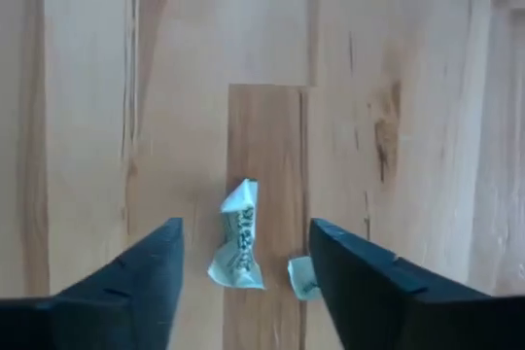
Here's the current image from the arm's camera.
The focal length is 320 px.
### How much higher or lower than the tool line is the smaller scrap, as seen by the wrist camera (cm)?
down: 4.9 cm

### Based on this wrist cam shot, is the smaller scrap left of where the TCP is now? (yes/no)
no

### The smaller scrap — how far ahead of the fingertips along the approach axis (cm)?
~3.6 cm

